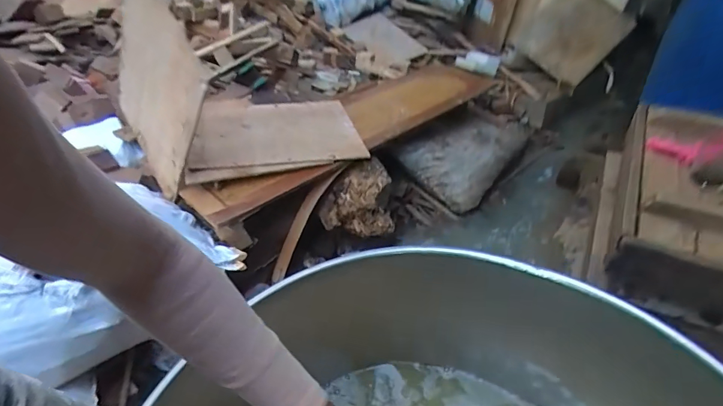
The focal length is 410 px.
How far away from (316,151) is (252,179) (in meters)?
0.260

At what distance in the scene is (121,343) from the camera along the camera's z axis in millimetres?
1086

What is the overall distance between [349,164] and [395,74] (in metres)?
0.906

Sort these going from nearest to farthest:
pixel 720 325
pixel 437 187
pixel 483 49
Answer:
1. pixel 720 325
2. pixel 437 187
3. pixel 483 49

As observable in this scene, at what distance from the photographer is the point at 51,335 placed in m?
0.928

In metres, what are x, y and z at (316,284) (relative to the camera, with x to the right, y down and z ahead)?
(-0.114, 0.205, 1.027)

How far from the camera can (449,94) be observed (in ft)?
6.956

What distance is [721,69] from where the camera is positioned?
134.7 centimetres

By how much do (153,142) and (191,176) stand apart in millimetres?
248

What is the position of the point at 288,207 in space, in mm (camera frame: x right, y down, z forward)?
(-299, 18, 1671)

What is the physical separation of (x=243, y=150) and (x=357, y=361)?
87.9 cm

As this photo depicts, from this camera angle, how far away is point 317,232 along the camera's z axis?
1.666m

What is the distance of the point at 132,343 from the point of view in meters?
1.126

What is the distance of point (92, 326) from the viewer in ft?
3.189

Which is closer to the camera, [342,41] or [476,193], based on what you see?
[476,193]

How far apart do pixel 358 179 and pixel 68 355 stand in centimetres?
104.9

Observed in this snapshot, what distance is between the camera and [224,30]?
2.498 m

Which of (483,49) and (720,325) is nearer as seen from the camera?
(720,325)

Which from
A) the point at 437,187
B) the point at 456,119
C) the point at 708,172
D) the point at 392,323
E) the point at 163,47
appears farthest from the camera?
the point at 456,119

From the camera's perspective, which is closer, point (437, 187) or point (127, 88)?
point (127, 88)

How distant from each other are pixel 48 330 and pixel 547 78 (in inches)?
105.02

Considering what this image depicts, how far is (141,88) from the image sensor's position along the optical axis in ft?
4.433

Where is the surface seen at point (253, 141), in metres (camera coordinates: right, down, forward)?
(-0.423, -0.242, 1.600)
